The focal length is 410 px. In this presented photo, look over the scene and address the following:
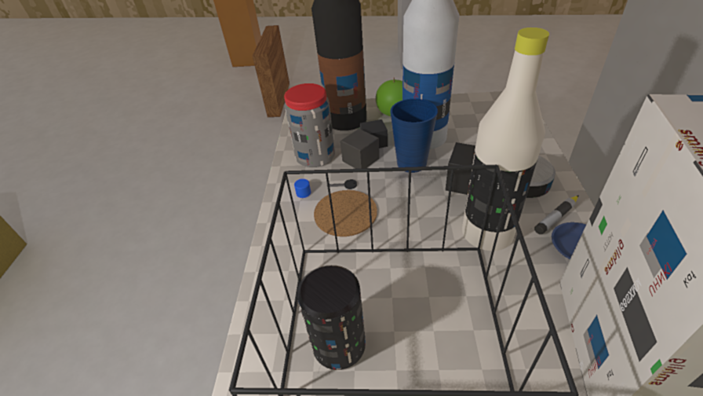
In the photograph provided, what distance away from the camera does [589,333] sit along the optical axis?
1.461ft

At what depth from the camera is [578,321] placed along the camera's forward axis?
477 mm

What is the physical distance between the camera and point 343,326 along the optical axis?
0.417 m

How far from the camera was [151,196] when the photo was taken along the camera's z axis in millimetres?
1701

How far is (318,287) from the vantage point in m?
0.424

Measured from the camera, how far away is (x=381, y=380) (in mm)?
471

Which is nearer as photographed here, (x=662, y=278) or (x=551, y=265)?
(x=662, y=278)

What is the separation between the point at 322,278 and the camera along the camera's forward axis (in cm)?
43.2

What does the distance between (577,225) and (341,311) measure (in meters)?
0.402

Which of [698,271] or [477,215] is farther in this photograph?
[477,215]

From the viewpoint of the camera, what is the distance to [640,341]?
345 mm

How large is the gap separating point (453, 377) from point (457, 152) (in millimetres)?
352

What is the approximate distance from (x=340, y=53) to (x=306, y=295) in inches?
18.87

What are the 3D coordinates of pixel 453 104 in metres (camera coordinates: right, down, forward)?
(0.223, -0.203, 0.891)

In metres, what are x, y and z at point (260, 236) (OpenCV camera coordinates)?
(-0.145, 0.062, 0.648)

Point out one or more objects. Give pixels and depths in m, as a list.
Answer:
- key (347, 184): 0.720 m
- cylinder (302, 188): 0.690 m
- cube (360, 149): 0.714 m
- marker (555, 215): 0.616 m

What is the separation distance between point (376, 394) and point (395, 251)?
30.8 cm

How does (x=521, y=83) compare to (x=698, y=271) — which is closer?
(x=698, y=271)
